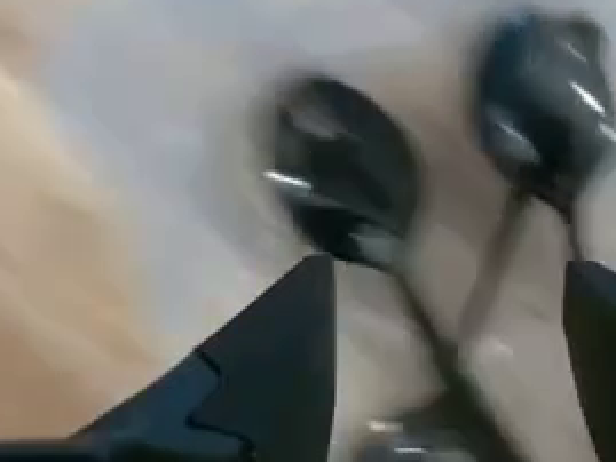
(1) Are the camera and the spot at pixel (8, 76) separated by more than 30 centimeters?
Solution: Nope.
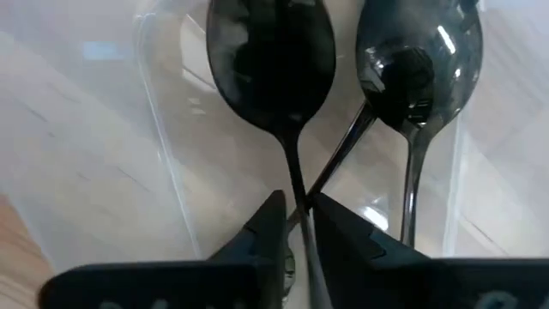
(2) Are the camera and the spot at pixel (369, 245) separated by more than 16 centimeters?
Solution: Nope.
